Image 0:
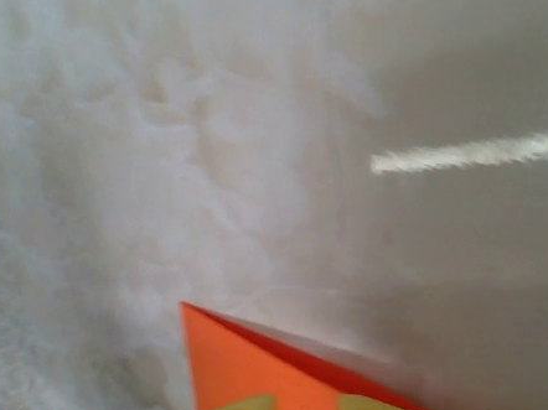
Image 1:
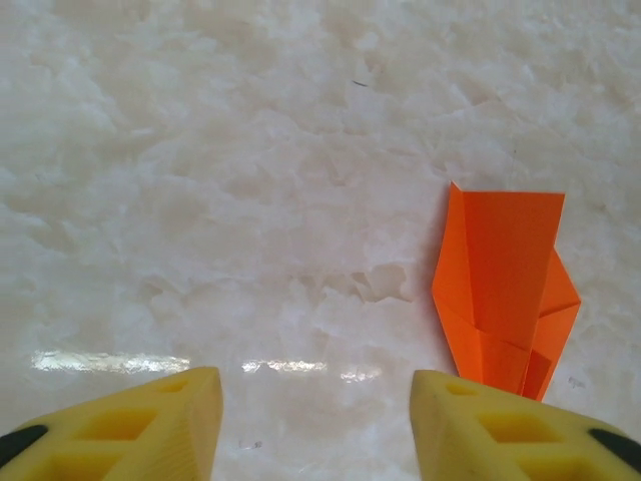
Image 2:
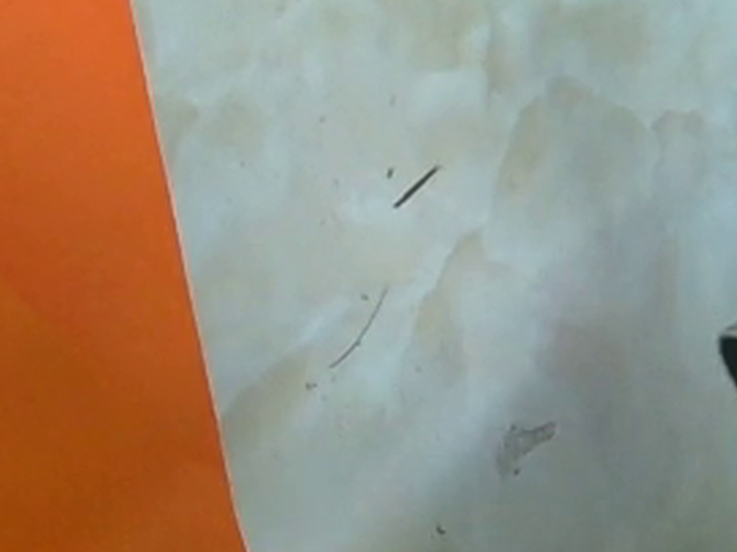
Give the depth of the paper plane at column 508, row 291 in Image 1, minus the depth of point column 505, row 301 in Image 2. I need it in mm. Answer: 113 millimetres
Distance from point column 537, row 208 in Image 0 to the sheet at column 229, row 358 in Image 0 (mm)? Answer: 95 millimetres
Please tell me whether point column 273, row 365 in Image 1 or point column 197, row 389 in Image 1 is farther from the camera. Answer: point column 273, row 365 in Image 1
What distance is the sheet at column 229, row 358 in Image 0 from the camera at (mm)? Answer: 137 millimetres
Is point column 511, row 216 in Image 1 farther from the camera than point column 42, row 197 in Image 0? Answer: yes
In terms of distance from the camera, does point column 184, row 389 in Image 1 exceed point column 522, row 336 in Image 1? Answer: no
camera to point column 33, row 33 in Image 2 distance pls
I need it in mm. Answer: 96 millimetres
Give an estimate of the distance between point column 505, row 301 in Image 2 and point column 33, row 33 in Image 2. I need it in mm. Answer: 77 millimetres
